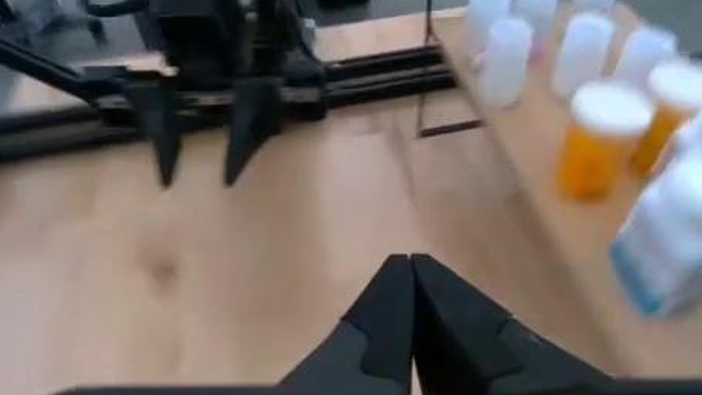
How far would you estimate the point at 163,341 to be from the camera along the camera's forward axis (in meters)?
0.436

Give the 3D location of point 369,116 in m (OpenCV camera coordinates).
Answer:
(0.024, -0.102, 0.621)

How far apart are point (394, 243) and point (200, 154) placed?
0.265 m

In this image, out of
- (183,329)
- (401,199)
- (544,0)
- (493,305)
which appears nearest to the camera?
(493,305)

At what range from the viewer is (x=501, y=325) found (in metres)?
0.073

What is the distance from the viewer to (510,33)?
0.359m

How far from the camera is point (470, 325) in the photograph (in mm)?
74

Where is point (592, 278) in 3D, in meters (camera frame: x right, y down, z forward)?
(0.140, 0.047, 0.281)

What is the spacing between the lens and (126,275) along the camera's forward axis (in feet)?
1.594

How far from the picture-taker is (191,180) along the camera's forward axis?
0.567 meters

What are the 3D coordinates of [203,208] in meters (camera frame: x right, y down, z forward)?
(-0.158, 0.012, 0.537)

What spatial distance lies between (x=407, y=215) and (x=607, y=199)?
0.727ft

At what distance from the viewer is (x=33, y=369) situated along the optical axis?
1.403 feet

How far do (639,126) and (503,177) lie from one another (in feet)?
0.863

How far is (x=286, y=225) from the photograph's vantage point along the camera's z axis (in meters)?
0.514

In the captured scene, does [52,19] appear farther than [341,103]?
Yes

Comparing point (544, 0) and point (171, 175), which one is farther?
point (544, 0)

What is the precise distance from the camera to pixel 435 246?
483mm

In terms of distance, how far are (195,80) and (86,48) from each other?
6.031 ft

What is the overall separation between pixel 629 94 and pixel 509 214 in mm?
224

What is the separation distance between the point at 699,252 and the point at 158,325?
411 mm

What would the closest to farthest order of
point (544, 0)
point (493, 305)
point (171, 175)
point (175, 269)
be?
point (493, 305) → point (171, 175) → point (544, 0) → point (175, 269)

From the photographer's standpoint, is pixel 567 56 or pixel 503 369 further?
pixel 567 56
